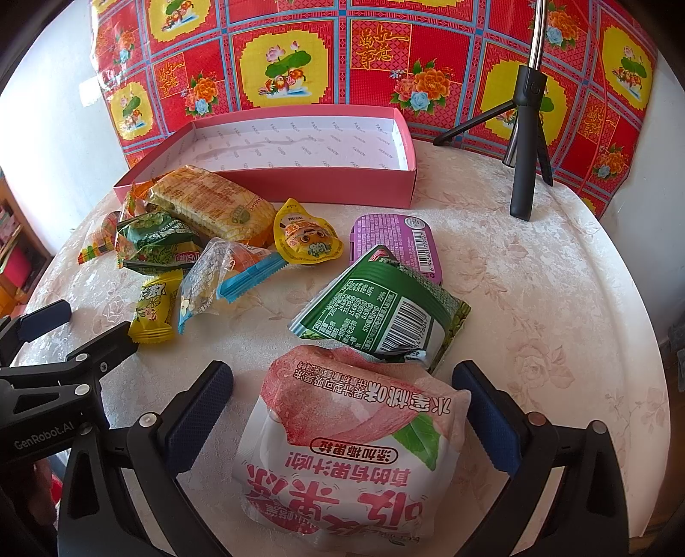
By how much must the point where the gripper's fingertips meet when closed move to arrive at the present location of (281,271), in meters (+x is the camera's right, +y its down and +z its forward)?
(-0.036, -0.045, 0.016)

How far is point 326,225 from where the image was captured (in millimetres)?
151

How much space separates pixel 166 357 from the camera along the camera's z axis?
0.368ft

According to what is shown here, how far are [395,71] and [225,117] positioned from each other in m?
0.219

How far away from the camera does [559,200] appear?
21.3 centimetres

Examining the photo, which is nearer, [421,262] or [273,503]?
[273,503]

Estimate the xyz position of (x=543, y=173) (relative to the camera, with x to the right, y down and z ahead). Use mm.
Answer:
(252, -142, 237)

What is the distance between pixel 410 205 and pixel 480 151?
18.4 cm

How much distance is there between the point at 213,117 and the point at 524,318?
39.6 cm

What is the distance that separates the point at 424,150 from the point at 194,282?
0.260 meters

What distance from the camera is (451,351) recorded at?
0.386 ft

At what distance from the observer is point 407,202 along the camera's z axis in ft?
0.578

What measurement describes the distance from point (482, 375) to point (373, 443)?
0.171 feet

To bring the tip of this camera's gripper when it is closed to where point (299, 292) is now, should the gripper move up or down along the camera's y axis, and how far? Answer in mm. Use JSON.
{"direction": "up", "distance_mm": 33}

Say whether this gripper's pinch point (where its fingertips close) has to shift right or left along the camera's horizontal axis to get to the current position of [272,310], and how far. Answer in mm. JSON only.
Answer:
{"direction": "left", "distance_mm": 38}

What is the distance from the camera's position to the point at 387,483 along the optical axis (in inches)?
2.37

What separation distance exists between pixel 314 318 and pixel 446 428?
0.063 meters

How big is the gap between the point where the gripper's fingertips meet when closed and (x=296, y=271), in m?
0.056

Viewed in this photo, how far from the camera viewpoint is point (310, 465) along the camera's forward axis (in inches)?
2.56

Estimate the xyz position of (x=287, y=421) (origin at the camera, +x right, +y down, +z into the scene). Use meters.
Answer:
(-0.017, 0.042, 0.073)

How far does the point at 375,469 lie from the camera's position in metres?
0.064

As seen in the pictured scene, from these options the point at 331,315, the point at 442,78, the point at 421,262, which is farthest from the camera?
the point at 442,78

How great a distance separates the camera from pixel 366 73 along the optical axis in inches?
8.77

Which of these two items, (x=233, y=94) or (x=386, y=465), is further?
(x=233, y=94)

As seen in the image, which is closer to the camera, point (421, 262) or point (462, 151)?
point (421, 262)

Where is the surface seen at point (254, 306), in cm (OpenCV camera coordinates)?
(-4.7, 1.0, 13.2)

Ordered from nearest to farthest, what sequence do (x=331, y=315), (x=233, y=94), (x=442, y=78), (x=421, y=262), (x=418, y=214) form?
(x=331, y=315) → (x=421, y=262) → (x=418, y=214) → (x=442, y=78) → (x=233, y=94)
